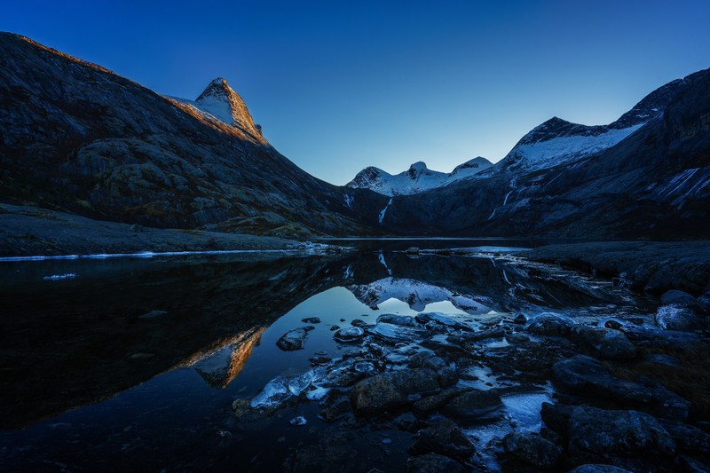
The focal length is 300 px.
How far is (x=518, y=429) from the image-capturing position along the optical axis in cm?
740

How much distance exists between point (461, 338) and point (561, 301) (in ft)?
43.6

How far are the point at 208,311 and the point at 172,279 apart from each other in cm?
1372

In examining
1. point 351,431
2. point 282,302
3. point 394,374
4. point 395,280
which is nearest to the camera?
point 351,431

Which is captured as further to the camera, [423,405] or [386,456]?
[423,405]

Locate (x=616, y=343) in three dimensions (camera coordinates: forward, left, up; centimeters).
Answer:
(1166, -1015, -417)

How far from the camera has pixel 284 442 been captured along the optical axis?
6.93m

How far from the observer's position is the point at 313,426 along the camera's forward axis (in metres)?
7.62

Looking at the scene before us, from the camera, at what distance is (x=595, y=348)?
12.4m

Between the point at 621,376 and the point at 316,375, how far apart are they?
967 centimetres

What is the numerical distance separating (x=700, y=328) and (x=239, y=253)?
2596 inches

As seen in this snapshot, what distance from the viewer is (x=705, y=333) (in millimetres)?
13625

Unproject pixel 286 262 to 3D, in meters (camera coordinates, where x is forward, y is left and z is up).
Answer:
(50.69, 11.61, -4.35)

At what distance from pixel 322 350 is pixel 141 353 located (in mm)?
6975

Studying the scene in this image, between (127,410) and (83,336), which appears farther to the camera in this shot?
(83,336)

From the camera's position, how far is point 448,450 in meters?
6.47

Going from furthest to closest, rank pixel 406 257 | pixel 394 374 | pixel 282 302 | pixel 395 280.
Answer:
pixel 406 257 → pixel 395 280 → pixel 282 302 → pixel 394 374

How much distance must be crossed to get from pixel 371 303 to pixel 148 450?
687 inches

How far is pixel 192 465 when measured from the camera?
6062 millimetres

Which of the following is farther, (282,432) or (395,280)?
(395,280)

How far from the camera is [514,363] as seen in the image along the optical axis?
11367 mm

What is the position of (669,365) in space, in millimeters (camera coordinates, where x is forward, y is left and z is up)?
(10055, -10538, -4310)

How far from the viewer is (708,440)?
19.8ft
